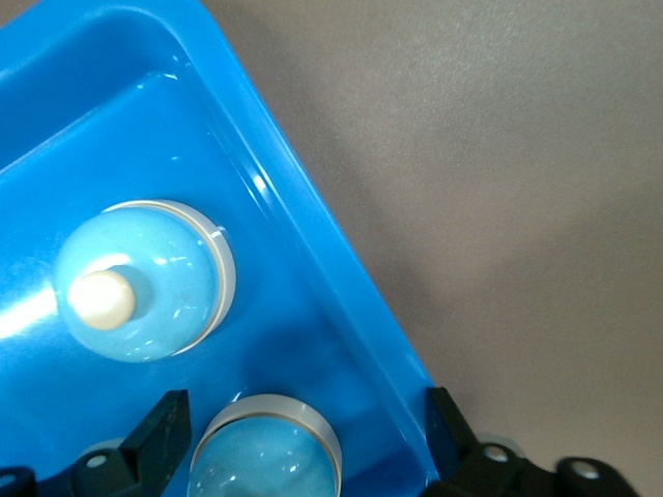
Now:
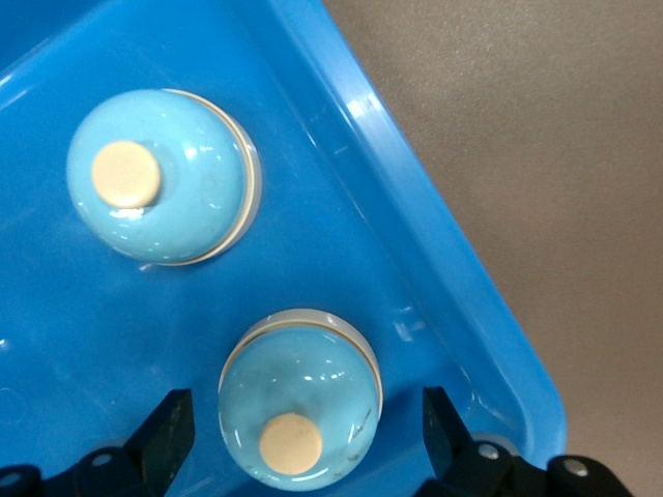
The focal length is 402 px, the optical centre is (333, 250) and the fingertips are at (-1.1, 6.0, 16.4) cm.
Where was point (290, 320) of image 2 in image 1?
[256, 410]
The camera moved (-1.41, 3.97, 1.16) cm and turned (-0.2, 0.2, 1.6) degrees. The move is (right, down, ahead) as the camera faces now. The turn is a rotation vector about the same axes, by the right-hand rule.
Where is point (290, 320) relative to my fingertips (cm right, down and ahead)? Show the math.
In image 1: (256, 410)
Lens distortion: small
Without the rotation = (256, 410) rotated by (0.2, -0.2, -1.6) degrees = (259, 411)
Parallax in y = 411 - 320 = 91 px
Pixels from centre = 411 - 250 = 161 px
Depth = (focal length * move down - pixels from centre * move ahead) / parallax = (402 * 3.97 - 161 * 1.16) / 91 = (1595.94 - 186.76) / 91 = 1409.18 / 91 = 15.5 cm
Right of the camera = (x - centre x) * depth / focal length = (290 - 333) * 15.5 / 402 = -1.7 cm
Down from the camera = (y - centre y) * depth / focal length = (320 - 250) * 15.5 / 402 = 2.7 cm
Offset = (right, down, depth) - fingertips = (-1.7, 2.7, 15.5) - (-1.1, 6.0, 16.4) = (-0.6, -3.3, -0.9) cm
Between the fingers? no
